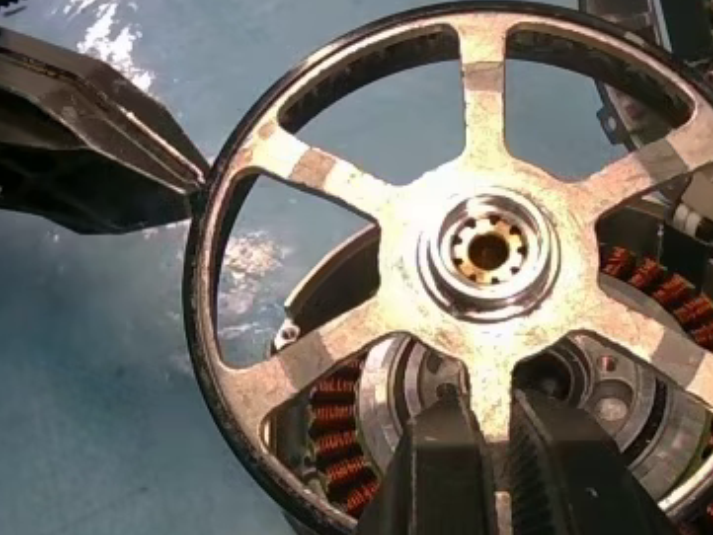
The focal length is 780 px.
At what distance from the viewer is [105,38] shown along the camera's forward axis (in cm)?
31.0

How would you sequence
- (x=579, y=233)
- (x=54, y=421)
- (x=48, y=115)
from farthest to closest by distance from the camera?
(x=54, y=421) → (x=48, y=115) → (x=579, y=233)

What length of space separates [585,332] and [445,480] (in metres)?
0.032

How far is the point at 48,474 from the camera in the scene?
0.567 ft

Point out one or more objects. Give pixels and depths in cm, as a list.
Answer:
- spoked rotor (494, 259): 10.2 cm

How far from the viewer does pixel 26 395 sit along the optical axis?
0.190 metres

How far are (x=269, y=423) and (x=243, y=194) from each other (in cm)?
3.3

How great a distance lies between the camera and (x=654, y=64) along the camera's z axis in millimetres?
106

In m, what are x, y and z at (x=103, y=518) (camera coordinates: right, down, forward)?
(-0.053, 0.053, 0.162)

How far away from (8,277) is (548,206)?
0.560ft

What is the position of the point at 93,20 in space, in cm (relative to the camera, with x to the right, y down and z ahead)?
(-10.3, -9.6, 32.0)

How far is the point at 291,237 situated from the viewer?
211mm

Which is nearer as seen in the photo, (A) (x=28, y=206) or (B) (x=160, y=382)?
(A) (x=28, y=206)

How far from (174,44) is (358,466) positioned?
0.731ft

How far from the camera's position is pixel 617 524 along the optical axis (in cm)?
6.8

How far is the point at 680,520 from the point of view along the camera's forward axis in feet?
0.297

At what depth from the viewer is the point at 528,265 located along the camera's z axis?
0.099 m

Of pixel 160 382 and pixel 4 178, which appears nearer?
pixel 4 178
